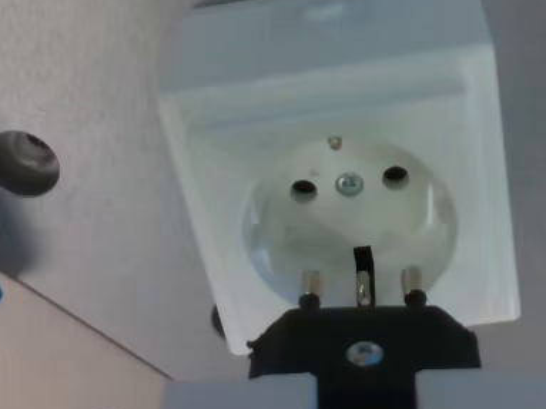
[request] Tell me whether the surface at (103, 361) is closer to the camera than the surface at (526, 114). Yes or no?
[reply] No.
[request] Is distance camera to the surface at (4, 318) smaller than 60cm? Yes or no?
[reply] Yes.
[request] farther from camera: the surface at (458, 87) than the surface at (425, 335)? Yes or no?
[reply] Yes.
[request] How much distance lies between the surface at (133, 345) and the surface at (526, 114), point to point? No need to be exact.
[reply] 12cm.
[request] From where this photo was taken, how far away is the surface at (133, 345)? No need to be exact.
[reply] 25cm.
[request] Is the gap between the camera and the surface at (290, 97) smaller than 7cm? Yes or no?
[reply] No.
